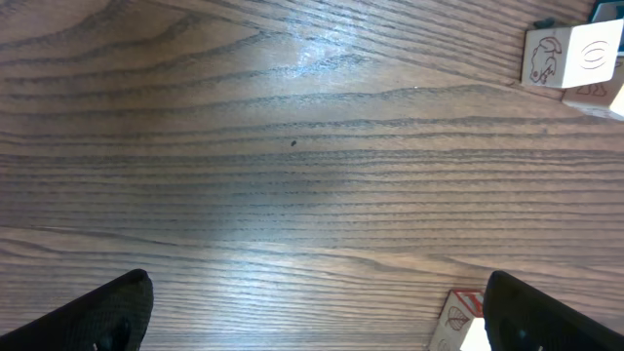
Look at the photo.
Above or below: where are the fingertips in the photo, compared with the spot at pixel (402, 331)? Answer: above
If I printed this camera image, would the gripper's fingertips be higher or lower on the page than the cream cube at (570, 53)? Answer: lower
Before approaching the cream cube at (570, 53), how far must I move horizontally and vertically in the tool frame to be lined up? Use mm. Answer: right 132 and up 58
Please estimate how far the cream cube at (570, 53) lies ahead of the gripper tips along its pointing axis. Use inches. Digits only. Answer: 4.0
